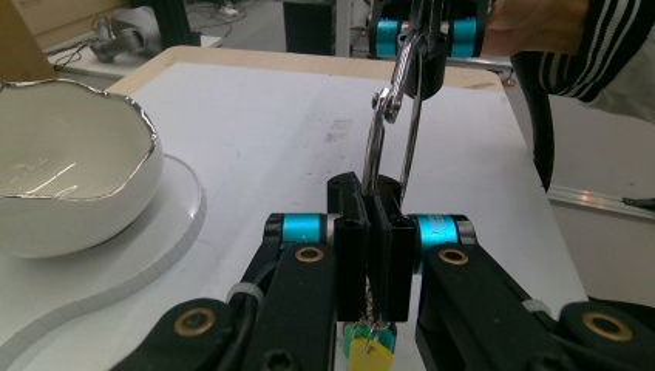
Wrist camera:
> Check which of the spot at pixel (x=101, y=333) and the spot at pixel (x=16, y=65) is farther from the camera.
the spot at pixel (x=16, y=65)
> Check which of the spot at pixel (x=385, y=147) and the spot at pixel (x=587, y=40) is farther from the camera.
the spot at pixel (x=385, y=147)
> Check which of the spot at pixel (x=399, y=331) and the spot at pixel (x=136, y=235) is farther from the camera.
the spot at pixel (x=136, y=235)
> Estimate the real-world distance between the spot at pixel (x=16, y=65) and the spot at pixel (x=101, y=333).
approximately 211.1 centimeters
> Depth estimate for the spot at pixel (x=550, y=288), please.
approximately 24.3 centimeters
